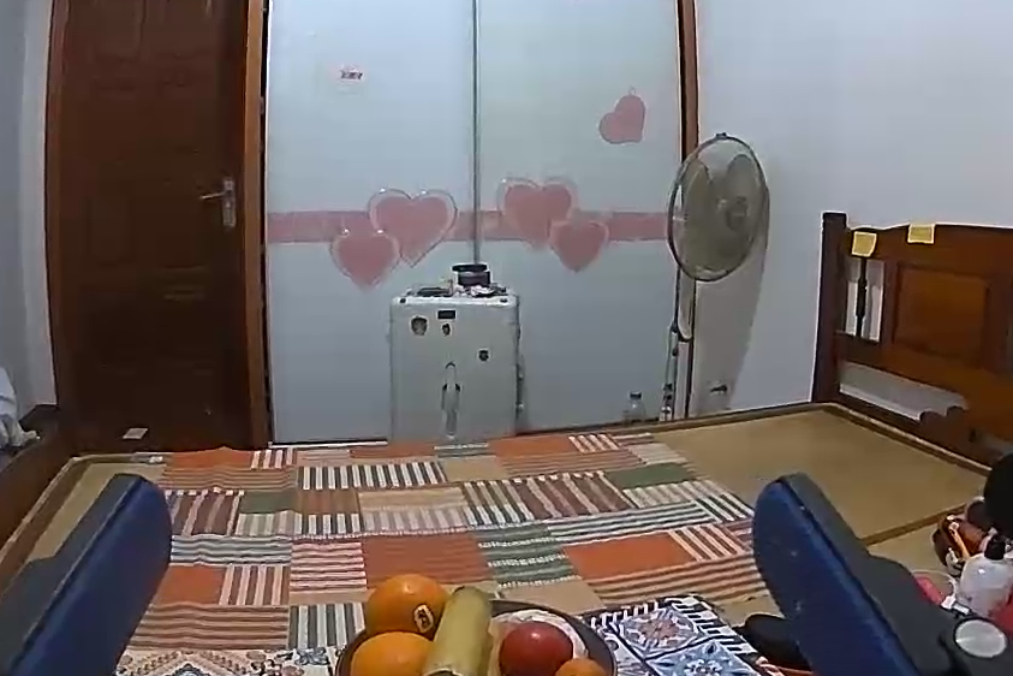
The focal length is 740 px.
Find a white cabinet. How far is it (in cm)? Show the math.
Position in the image: (453, 366)
Edge pixels: (390, 367), (519, 369)
Size in the image = √((519 − 390)² + (369 − 367)²) = 129 px
True size ≈ 36.7 cm
Distance = focal length × true size / size in the image = 740 × 36.7 / 129 = 210.5 cm
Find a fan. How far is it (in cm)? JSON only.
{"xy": [716, 208], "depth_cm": 206.1}
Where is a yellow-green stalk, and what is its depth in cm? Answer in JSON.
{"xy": [459, 647], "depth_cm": 41.4}
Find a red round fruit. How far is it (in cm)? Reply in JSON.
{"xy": [537, 651], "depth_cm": 44.5}
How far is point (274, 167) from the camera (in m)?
2.33
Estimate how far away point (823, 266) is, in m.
1.86
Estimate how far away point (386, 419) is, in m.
2.45
